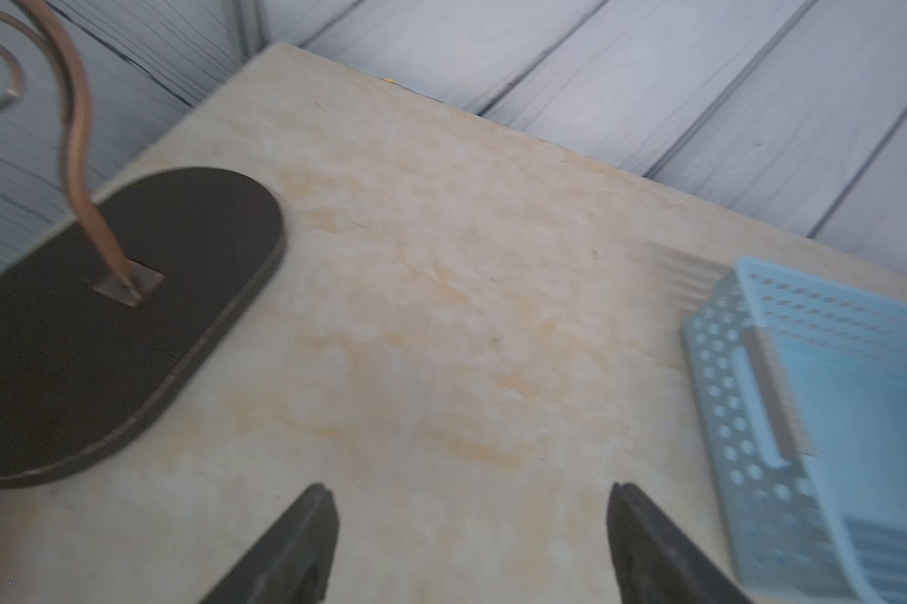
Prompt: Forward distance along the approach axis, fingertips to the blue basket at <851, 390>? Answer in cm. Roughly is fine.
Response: 20 cm

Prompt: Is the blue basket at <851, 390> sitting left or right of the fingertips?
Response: right

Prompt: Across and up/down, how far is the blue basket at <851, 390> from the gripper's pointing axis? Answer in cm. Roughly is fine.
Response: 35 cm right and 16 cm down

